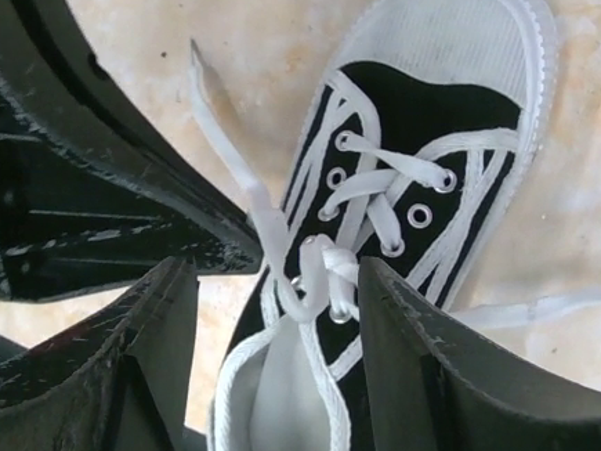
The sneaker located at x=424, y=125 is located 10.1 centimetres from the end effector's fingertips.
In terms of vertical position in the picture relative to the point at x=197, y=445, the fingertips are further up.
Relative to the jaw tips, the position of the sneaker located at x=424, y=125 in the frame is higher.
